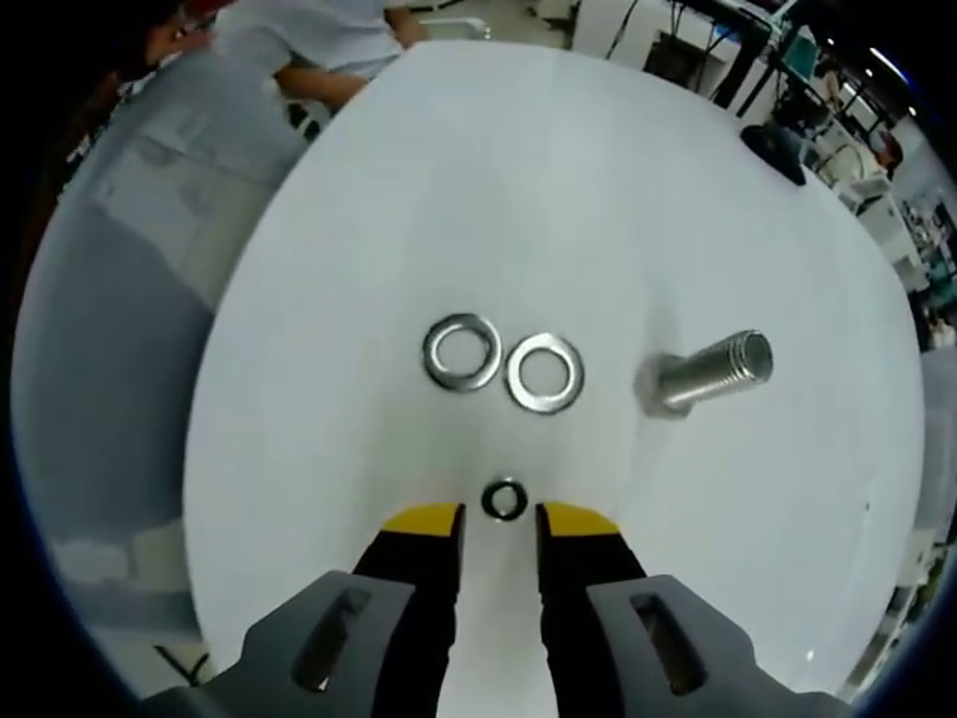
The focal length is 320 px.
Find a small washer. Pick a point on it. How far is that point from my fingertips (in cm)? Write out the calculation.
Where the fingertips would meet: at (498, 510), depth ≈ 12.5 cm
Small washer: at (491, 500), depth ≈ 12.4 cm
Ahead = object depth - fingertip depth = 12.4 - 12.5 = -0.1 cm
Right of the fingertips ≈ -0.3 cm
Down from the fingertips ≈ -0.6 cm
Total distance = √(ahead² + right² + down²) = √((-0.1)² + (-0.3)² + (-0.6)²) = 0.7 cm
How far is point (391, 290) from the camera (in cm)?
14.6
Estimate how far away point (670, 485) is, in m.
0.124
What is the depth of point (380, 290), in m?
0.146
